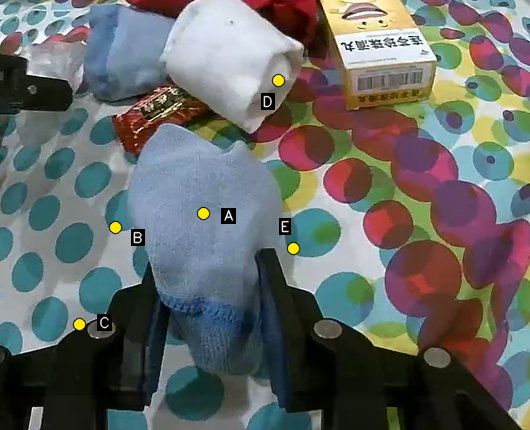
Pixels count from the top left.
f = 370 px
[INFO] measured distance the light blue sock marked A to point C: 4 inches
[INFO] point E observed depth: 6 inches
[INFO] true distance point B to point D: 4 inches
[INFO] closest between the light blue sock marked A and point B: the light blue sock marked A
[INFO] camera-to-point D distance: 6 inches
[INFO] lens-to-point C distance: 6 inches
